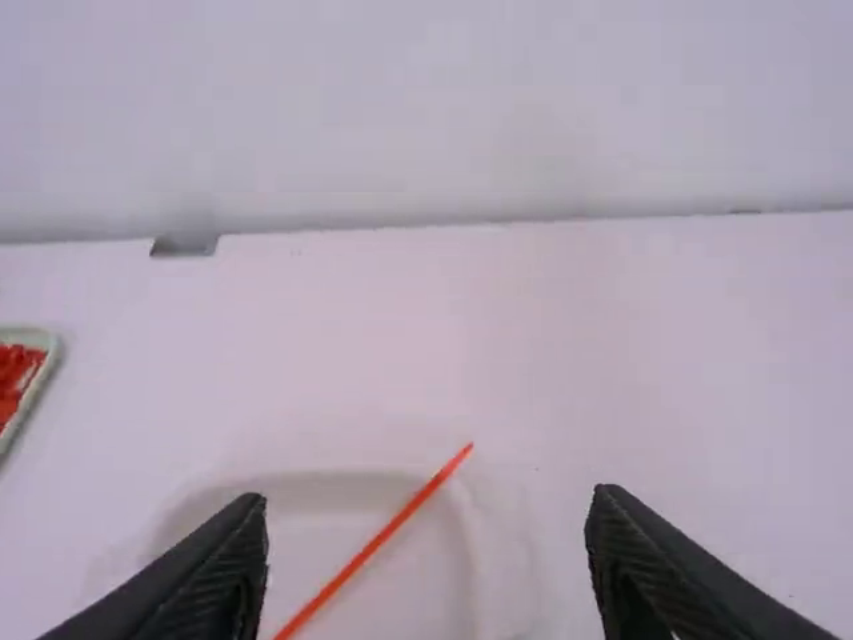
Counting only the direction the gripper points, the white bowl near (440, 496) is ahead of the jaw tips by 17.4cm.
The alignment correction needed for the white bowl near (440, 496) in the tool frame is 0.6cm to the right and 16.3cm down.
